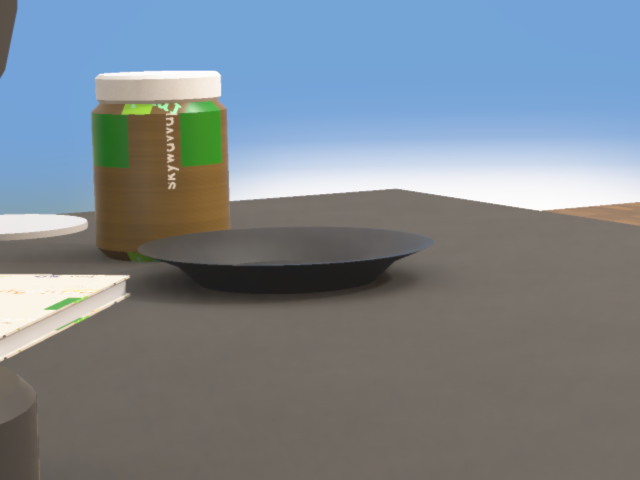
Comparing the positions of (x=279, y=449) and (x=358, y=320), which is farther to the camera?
(x=358, y=320)

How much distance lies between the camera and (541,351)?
653mm

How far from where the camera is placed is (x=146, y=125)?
90.3cm

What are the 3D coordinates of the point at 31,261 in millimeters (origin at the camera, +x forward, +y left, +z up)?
(931, 154, -12)

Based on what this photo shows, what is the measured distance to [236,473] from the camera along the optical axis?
0.488m

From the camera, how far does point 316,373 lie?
24.51 inches

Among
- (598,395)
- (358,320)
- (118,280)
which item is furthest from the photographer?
(118,280)

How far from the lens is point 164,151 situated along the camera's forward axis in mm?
905

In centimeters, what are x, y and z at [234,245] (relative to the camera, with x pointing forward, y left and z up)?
(88.9, 4.4, -0.3)

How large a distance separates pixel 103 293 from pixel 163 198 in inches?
5.56

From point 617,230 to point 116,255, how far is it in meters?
0.292

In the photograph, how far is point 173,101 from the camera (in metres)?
0.907

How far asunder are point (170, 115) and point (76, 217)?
21.6cm

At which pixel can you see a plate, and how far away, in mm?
(286, 252), 889 mm

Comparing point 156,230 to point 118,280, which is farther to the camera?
point 156,230

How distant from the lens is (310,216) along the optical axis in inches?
43.73

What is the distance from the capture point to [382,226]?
1.050 meters

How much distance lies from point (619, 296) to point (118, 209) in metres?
0.280
